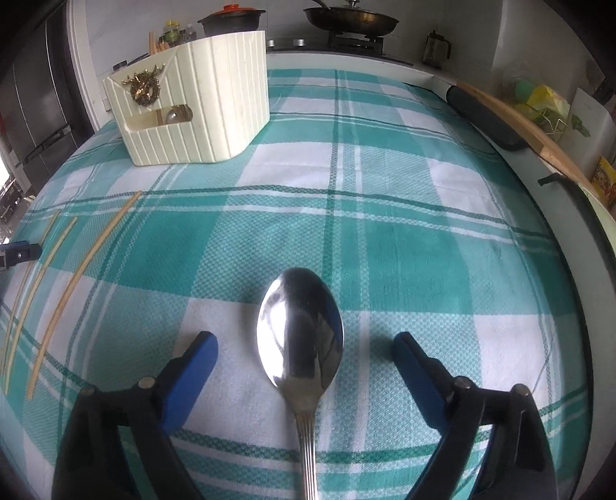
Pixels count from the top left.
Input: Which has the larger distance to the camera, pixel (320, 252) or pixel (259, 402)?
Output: pixel (320, 252)
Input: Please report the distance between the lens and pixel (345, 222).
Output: 161 millimetres
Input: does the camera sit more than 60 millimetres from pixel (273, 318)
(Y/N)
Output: Y
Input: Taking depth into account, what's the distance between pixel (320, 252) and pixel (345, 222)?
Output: 32 millimetres
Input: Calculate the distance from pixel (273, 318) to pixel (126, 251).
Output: 137 millimetres
